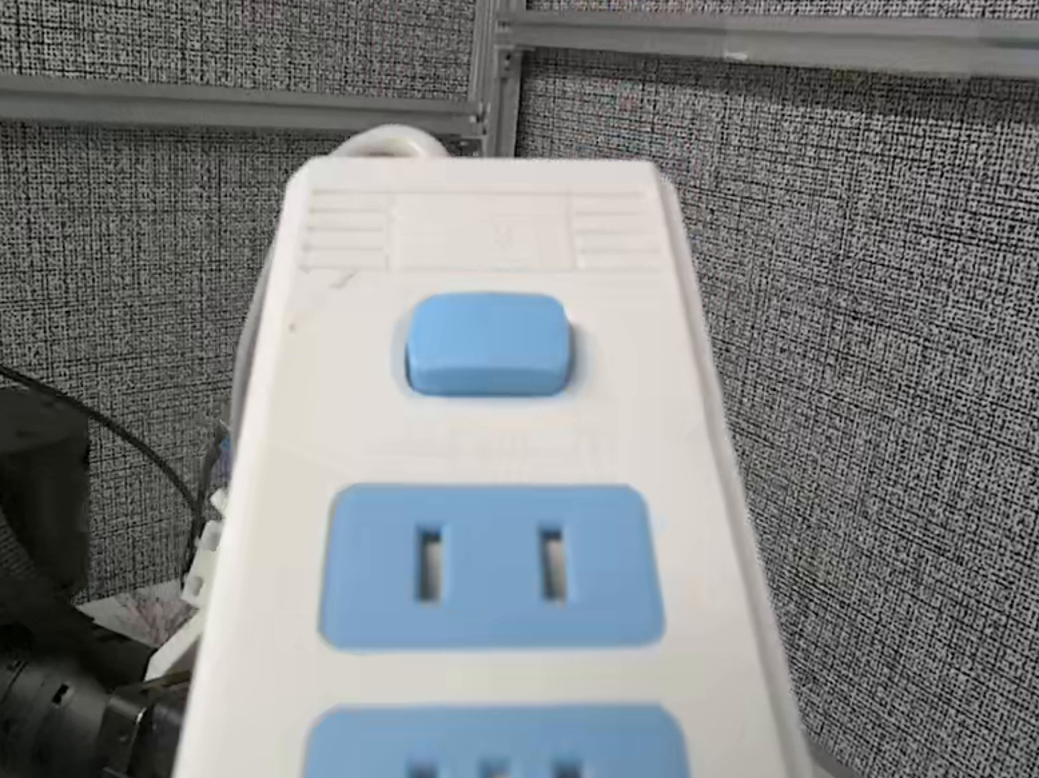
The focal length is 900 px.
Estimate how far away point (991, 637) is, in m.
0.567
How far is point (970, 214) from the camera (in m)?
0.571
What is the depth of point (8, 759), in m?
0.295
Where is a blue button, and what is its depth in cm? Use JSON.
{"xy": [492, 343], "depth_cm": 11.1}
